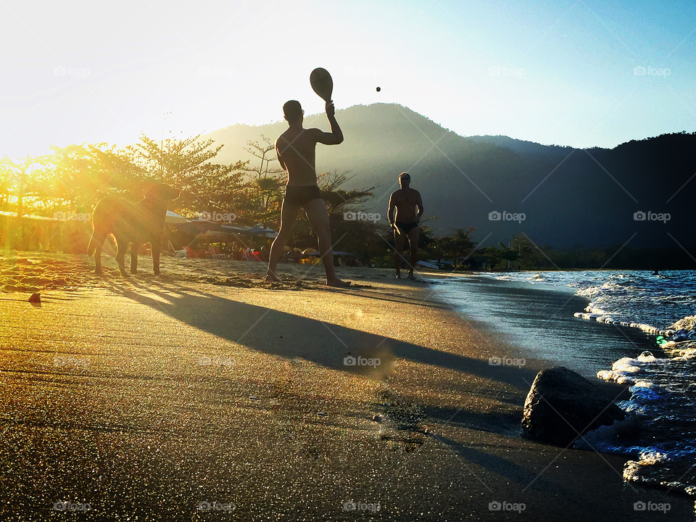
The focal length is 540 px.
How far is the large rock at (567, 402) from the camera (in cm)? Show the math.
Endpoints: (523, 413), (626, 413)
Physical size ≈ 36.4 cm
Apparent size = 626 - 523 = 103 px
Depth = focal length * physical size / apparent size = 540 * 36.4 / 103 = 190.8 cm
